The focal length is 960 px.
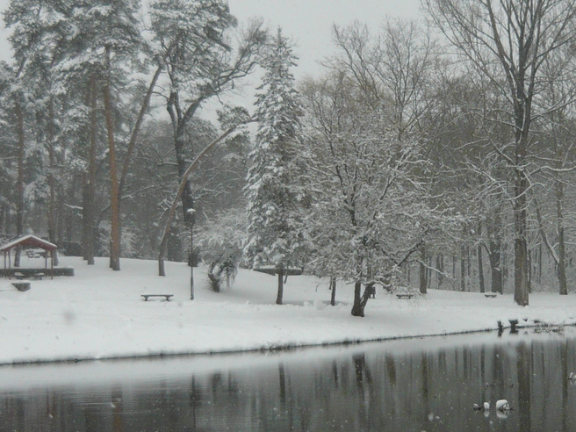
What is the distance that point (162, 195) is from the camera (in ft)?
223

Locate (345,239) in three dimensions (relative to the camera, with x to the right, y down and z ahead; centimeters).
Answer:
(231, 92, 3812)

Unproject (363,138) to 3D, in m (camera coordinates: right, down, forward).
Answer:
(3.11, -3.21, 39.34)

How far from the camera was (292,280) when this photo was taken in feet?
185

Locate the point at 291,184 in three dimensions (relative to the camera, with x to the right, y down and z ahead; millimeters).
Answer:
(212, -1399, 42831)

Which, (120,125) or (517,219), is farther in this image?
(120,125)

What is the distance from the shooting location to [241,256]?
46.7 metres

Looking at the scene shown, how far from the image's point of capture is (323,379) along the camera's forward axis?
74.8ft

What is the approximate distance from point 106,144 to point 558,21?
3017 cm

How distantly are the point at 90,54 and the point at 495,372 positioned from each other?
34.2 metres

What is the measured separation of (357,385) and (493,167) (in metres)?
27.5

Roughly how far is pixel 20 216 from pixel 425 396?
43779 mm

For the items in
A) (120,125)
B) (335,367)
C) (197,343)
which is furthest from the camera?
(120,125)

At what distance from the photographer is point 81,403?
1922cm

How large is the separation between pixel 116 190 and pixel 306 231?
53.3 ft

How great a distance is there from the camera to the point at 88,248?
56.1 m

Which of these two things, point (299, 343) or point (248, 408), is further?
point (299, 343)

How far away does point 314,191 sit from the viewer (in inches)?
1565

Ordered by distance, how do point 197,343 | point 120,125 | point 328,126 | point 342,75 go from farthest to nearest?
point 120,125
point 342,75
point 328,126
point 197,343

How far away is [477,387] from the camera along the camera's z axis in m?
20.9

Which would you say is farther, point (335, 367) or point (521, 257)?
point (521, 257)

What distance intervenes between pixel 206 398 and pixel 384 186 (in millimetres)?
20860

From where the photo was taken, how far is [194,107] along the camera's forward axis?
180 feet
